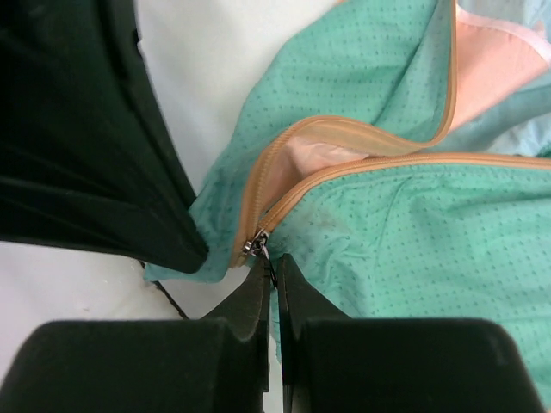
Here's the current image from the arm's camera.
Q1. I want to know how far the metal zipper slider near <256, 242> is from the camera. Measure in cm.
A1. about 15.5 cm

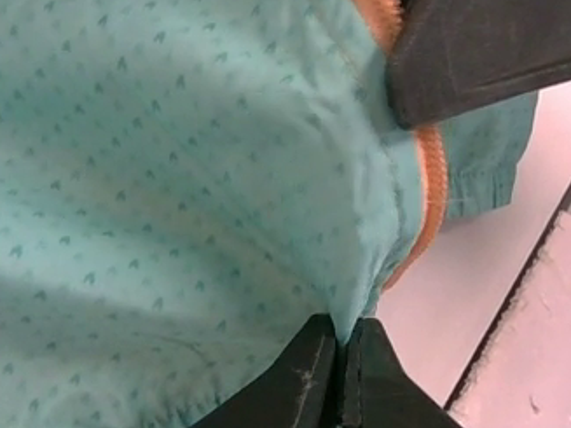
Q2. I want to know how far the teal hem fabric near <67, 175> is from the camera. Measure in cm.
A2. about 17.6 cm

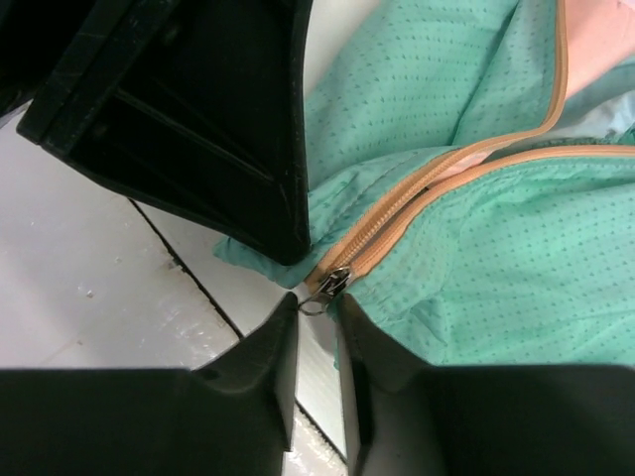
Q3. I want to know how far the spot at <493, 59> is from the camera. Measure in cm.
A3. about 23.0 cm

